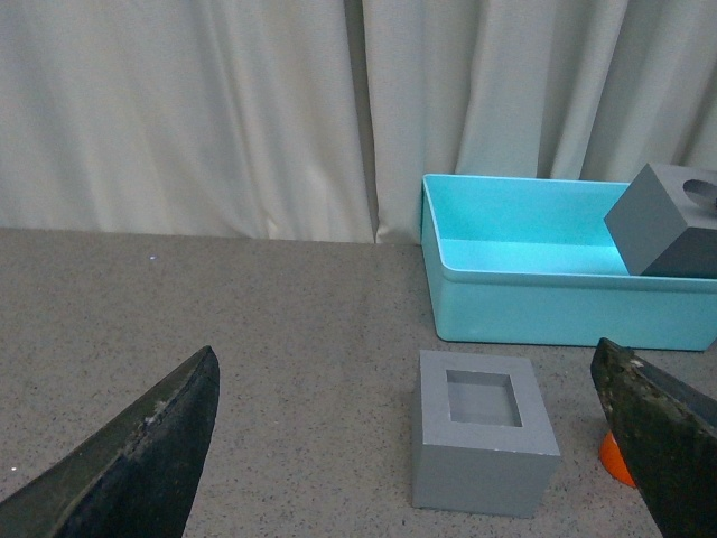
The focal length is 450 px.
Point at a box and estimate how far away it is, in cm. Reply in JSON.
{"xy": [486, 454], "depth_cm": 29.4}
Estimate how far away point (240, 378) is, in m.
0.438
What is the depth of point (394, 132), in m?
0.554
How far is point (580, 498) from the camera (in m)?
0.344
